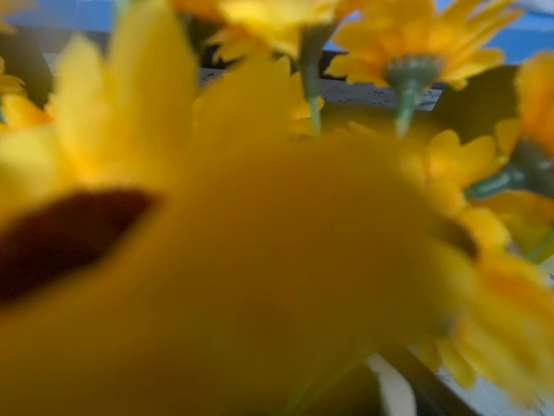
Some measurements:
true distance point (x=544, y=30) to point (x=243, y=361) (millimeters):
145
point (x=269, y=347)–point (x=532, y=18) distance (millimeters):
144
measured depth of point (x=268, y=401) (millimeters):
50
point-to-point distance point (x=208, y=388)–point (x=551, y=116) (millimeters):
94
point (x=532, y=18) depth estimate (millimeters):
108
